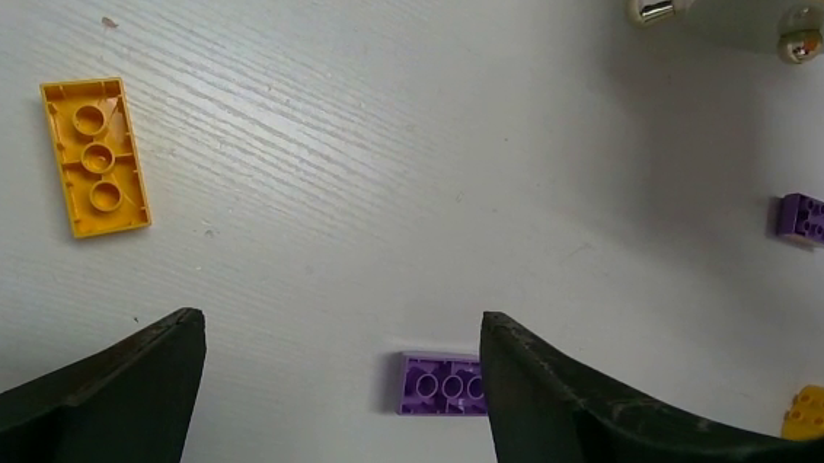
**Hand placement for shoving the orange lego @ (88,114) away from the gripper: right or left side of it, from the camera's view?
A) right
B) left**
A)

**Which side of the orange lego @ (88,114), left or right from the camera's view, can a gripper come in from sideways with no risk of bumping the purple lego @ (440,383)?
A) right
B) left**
B)

